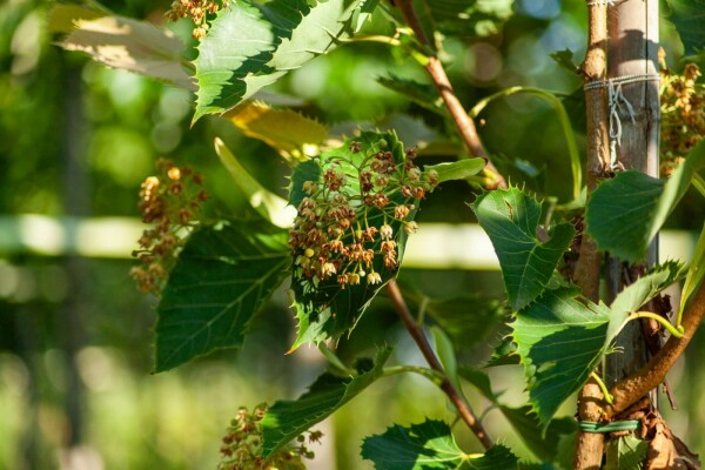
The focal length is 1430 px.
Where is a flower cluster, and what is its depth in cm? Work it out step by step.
Position in the image: (356, 215)
Edges: (304, 277), (411, 149)
Span in the image = sqrt((411 - 304)^2 + (277 - 149)^2) = 167 px
Real span: about 8.5 cm
Distance = focal length * real span / span in the image = 1430 * 8.5 / 167 = 72.8 cm
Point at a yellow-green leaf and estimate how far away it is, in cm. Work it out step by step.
Position in the image: (280, 129)
Edges: (230, 111), (319, 145)
Span in the image = sqrt((319 - 230)^2 + (145 - 111)^2) = 95 px
Real span: about 5.8 cm
Distance = focal length * real span / span in the image = 1430 * 5.8 / 95 = 87.3 cm
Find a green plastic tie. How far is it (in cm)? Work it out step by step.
Position in the image: (609, 425)
Edges: (579, 427), (640, 424)
Span in the image = sqrt((640 - 579)^2 + (427 - 424)^2) = 61 px
Real span: about 3.2 cm
Distance = focal length * real span / span in the image = 1430 * 3.2 / 61 = 75.0 cm
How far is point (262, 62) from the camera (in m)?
0.724
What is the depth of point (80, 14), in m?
0.847
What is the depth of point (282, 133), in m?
0.883
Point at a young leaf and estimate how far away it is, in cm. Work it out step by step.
Position in the image: (330, 294)
Edges: (326, 336), (368, 132)
Span in the image = sqrt((368 - 326)^2 + (336 - 132)^2) = 208 px
Real span: about 11.0 cm
Distance = focal length * real span / span in the image = 1430 * 11.0 / 208 = 75.6 cm
